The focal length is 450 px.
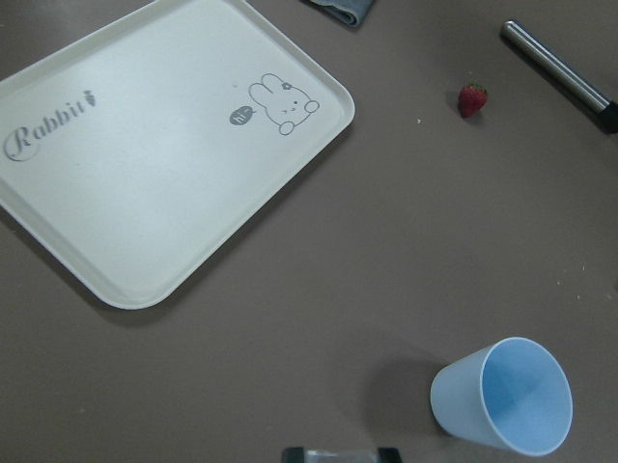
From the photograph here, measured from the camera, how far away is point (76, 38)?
407 mm

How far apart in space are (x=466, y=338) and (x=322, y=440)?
16.2 cm

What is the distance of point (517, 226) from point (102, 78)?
1.420 feet

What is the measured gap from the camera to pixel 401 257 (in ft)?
1.379

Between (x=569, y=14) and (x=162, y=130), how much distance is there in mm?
646

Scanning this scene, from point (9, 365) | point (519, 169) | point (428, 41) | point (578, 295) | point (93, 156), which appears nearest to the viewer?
point (9, 365)

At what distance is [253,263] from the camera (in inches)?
14.75

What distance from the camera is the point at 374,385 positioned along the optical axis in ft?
1.196

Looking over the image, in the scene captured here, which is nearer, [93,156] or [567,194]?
[93,156]

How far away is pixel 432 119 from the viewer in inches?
19.84

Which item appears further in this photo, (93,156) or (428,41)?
(428,41)

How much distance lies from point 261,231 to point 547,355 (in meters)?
0.241

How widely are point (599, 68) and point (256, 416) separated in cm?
67.2

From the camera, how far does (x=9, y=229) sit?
1.076ft

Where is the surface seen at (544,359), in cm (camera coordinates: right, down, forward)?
(17.2, 9.2, 32.9)

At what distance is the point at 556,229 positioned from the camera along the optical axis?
0.495 meters

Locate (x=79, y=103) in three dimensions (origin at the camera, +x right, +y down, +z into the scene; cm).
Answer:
(-19.6, -11.1, 38.2)

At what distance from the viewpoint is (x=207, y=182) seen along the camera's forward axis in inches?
15.33

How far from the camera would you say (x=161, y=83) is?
0.415 meters

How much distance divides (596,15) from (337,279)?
0.656m

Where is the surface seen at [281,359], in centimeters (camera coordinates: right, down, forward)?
(-2.2, 9.8, 35.0)

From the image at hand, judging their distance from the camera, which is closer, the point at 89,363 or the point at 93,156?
the point at 89,363

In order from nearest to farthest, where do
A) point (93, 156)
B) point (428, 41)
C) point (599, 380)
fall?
point (93, 156)
point (599, 380)
point (428, 41)
